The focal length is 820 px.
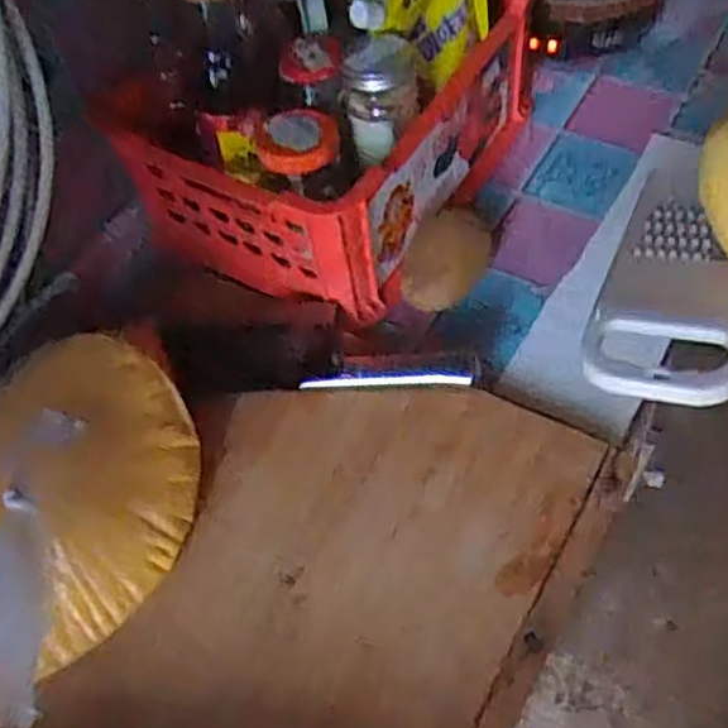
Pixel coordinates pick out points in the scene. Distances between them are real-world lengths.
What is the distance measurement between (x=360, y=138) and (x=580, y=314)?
0.816ft

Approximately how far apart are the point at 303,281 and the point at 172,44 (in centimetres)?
22.3

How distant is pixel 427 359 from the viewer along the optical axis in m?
0.684

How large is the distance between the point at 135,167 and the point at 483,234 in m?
0.327

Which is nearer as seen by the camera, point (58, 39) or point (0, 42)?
point (0, 42)

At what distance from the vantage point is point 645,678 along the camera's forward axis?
4.506 feet

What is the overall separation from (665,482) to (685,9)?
0.811 meters

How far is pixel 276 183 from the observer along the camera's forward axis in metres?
0.682

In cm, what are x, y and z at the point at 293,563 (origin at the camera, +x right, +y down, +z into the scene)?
(-5.1, 14.9, 60.9)

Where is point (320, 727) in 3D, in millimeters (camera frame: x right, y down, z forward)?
(-28, 241, 538)

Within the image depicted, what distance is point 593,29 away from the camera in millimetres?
982

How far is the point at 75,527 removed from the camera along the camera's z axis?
23.10 inches

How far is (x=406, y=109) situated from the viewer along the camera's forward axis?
0.726m

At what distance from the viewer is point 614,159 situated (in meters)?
0.910

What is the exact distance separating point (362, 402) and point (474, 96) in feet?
1.242

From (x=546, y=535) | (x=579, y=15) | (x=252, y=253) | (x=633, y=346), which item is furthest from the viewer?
(x=579, y=15)

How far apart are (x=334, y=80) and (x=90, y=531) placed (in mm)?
417

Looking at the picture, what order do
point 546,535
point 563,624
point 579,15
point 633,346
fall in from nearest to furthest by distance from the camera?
point 633,346, point 546,535, point 579,15, point 563,624

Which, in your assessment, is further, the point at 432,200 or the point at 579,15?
the point at 579,15

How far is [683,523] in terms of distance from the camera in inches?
56.88

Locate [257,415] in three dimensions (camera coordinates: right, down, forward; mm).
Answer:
(-87, 43, 680)

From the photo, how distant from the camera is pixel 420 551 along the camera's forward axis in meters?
0.612

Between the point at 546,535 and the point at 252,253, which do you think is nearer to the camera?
the point at 546,535
